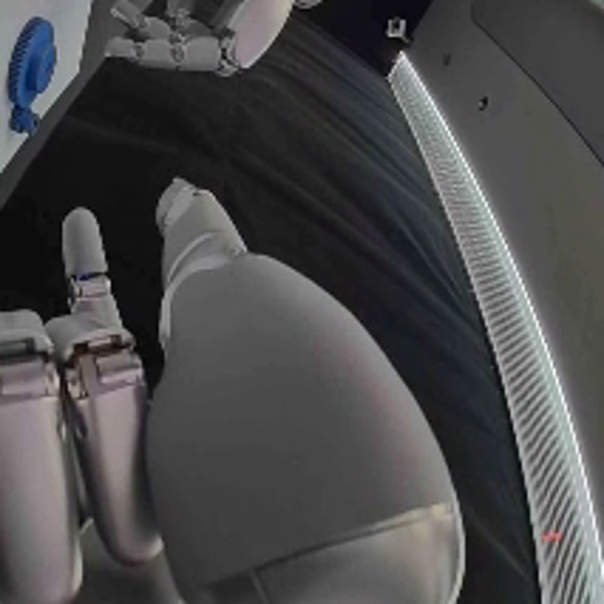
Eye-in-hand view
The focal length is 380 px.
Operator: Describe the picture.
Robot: A close view of a grey robot hand over dark fabric, with another robotic hand at the top, a blue ridged object on a pale surface at the upper left, and a bright ribbed strip along the right.
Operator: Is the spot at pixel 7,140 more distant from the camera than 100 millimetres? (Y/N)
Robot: Y
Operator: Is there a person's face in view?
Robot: No, there is no face in view.
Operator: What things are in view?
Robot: Robot hands, a blue ridged round object, dark fabric, a bright ribbed strip, grey panel
